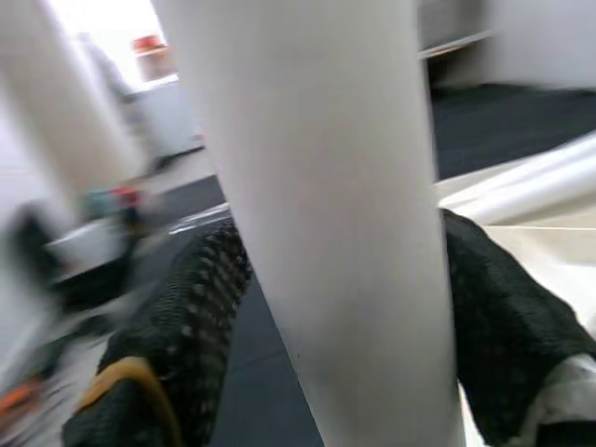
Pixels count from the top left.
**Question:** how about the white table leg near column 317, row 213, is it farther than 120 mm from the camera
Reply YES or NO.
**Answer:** NO

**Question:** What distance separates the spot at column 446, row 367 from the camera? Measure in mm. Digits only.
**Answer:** 69

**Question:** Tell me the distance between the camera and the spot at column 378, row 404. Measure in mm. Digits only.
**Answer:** 69

